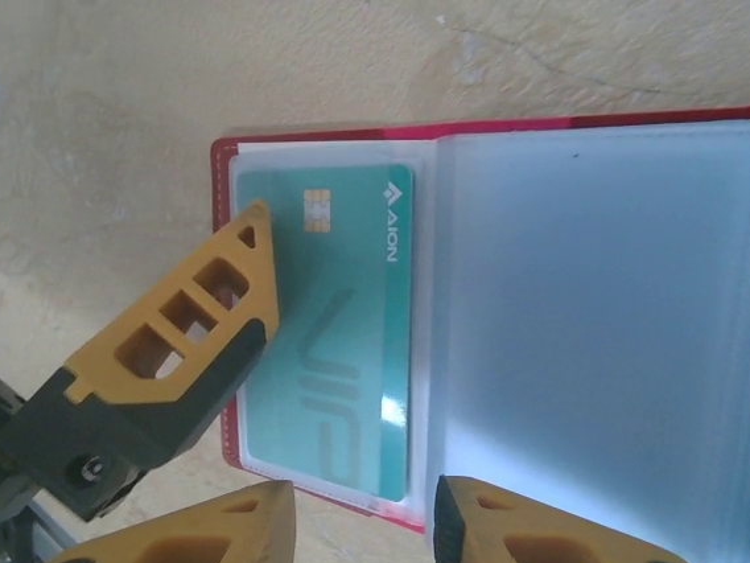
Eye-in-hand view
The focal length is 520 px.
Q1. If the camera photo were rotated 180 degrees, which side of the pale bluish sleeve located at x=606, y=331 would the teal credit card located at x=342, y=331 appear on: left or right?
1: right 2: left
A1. 1

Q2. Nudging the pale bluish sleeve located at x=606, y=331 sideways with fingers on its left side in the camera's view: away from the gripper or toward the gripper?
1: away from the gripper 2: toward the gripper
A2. 1

